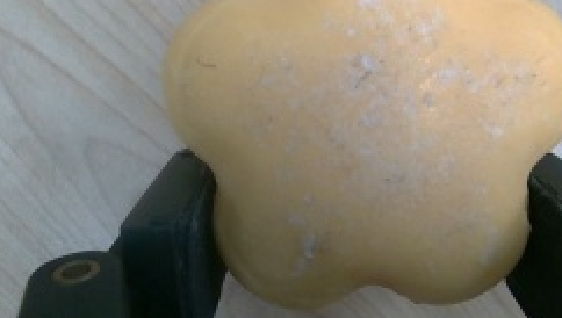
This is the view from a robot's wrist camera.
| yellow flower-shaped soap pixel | (375, 105) |
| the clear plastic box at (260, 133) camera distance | No clear plastic box in this image |
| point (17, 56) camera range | 111 mm |
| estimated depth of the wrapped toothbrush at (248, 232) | Not found |
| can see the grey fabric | No |
